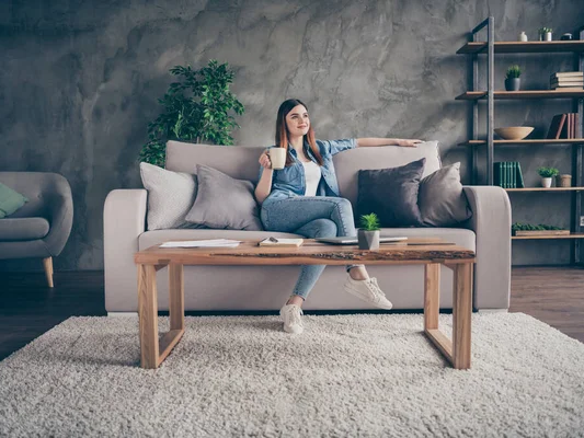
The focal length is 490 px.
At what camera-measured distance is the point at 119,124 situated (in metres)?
4.12

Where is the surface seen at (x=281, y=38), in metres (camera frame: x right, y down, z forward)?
(-0.09, -1.53, 4.15)

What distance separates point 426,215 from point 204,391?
5.10ft

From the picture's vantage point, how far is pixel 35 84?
13.3ft

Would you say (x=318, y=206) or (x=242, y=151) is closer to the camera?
(x=318, y=206)

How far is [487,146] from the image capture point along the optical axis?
387cm

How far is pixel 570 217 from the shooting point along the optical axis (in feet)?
13.6

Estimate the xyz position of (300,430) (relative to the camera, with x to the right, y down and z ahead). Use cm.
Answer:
(2, 52, 119)

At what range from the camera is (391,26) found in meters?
4.15

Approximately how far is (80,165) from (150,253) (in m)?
2.89

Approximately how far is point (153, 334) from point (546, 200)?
3.67m

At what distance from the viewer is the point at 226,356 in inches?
69.1

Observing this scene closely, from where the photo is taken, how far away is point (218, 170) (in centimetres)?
284

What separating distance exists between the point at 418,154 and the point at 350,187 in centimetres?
45

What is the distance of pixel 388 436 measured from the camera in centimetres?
116

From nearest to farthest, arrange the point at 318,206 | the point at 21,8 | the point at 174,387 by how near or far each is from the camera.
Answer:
the point at 174,387 < the point at 318,206 < the point at 21,8

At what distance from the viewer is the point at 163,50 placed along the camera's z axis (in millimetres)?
4113

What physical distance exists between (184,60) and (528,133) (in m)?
2.87

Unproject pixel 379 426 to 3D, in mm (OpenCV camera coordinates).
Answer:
(216, 513, 1207)

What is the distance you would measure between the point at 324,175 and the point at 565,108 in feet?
8.55

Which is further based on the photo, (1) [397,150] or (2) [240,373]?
(1) [397,150]

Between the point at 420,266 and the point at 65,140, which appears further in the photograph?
the point at 65,140

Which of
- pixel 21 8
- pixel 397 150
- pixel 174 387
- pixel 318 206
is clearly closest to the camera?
pixel 174 387
